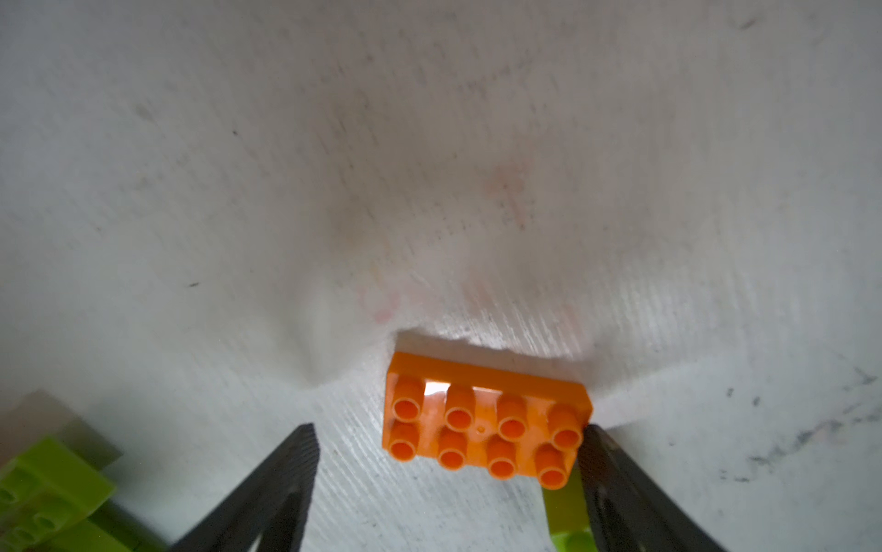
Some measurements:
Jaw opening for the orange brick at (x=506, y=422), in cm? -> 3cm
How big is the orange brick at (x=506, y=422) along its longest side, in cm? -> 6cm
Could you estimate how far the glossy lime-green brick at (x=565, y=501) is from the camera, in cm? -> 11cm
